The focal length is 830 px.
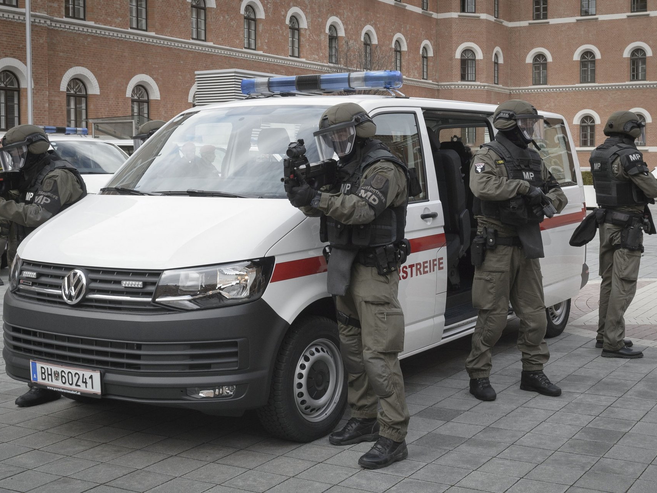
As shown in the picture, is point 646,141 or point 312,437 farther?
point 646,141

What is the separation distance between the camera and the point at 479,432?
5.04 meters

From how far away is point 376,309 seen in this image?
4523 mm

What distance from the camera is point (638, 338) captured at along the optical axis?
307 inches

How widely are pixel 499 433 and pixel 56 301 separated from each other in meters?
2.72

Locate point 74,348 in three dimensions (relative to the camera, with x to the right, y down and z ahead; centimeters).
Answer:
(-138, 56, 451)

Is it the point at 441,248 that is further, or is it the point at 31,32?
the point at 31,32

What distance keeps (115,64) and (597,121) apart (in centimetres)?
2909

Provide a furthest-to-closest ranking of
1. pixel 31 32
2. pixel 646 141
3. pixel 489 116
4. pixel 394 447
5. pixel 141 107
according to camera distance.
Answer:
pixel 646 141, pixel 141 107, pixel 31 32, pixel 489 116, pixel 394 447

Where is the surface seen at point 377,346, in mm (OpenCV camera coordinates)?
(270, 544, 4508)

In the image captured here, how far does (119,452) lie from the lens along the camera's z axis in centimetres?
472

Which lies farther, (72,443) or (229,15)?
(229,15)

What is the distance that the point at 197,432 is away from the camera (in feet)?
16.8

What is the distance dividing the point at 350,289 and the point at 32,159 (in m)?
2.89

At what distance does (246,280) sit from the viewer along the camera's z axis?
4375 millimetres

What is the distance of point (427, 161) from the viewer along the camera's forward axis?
5.84 metres

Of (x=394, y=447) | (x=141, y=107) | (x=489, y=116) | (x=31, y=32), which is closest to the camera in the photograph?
(x=394, y=447)

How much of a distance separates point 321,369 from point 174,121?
2.28m

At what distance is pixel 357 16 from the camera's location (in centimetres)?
3959

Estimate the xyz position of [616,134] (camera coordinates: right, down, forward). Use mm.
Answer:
(2437, -948, 6998)

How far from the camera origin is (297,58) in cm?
3613

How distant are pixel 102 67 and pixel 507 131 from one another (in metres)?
24.0

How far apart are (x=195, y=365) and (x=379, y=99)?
228 cm
